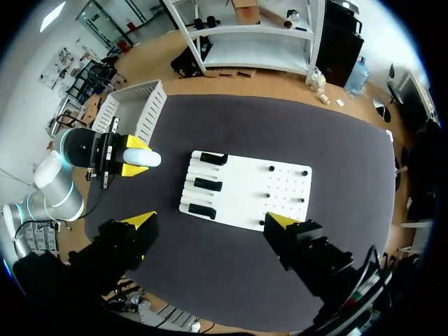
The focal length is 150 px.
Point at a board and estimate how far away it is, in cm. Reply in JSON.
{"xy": [245, 197], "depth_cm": 31.7}
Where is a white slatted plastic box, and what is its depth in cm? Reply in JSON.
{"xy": [129, 113], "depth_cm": 52.0}
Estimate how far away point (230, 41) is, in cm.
133.5
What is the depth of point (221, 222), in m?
0.316
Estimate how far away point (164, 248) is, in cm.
33.7
